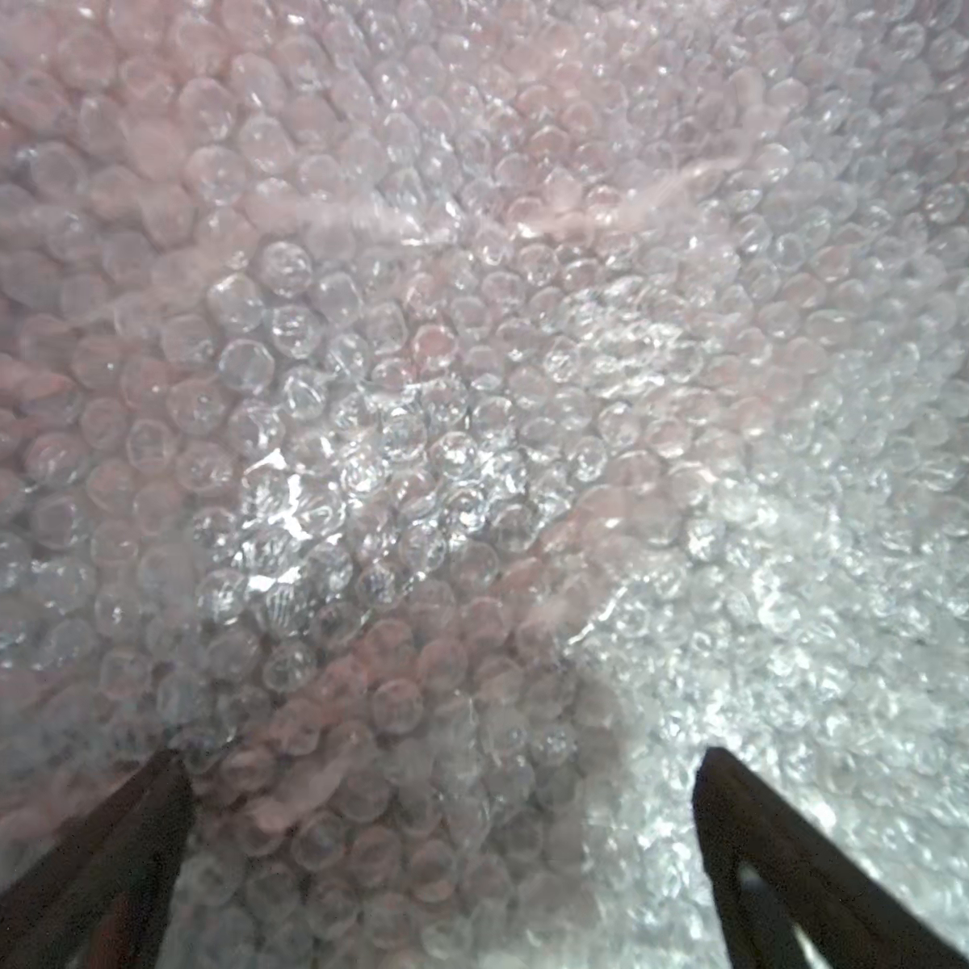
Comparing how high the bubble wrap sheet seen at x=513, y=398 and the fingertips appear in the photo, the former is higher.
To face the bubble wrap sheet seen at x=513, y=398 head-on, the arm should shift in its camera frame up.
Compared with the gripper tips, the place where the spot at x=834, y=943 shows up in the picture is lower.
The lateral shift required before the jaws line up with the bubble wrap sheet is 16 mm right.
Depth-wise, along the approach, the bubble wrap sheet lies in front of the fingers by 49 mm.
